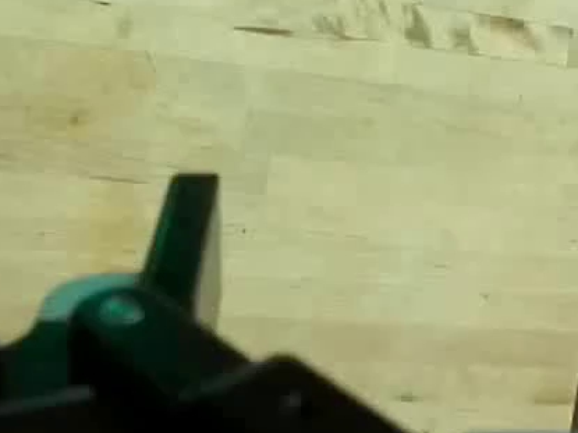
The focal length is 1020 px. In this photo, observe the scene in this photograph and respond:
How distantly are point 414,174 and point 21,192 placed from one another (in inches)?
8.67

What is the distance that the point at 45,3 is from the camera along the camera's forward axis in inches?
20.25

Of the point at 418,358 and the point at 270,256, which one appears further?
the point at 418,358

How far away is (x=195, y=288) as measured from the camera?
0.420ft

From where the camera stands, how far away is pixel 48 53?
521mm

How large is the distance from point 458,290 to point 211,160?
173 mm

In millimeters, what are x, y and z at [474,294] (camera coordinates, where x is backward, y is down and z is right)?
(-622, 46, 111)

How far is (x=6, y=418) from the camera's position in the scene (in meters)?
0.111

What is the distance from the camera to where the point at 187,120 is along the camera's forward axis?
21.60 inches

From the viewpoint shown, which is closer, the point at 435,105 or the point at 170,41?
the point at 170,41

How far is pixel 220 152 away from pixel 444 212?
0.463ft

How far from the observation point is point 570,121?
616 millimetres

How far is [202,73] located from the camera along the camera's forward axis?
1.789ft

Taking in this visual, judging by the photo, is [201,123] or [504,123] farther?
[504,123]

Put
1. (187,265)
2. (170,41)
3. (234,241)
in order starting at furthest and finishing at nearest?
(234,241) → (170,41) → (187,265)

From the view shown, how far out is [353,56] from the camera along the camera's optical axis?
1.862ft

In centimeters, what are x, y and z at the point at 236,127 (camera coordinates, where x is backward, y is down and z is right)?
(-55.7, -4.9, -2.9)

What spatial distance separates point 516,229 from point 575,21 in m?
0.130

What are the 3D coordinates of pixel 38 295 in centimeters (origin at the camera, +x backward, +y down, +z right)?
(-54.7, 4.1, -13.2)

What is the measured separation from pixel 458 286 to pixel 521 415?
9.8cm

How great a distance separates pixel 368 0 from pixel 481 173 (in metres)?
0.125

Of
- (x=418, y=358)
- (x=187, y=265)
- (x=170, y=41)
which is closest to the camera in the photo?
(x=187, y=265)

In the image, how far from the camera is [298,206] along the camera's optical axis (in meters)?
0.578
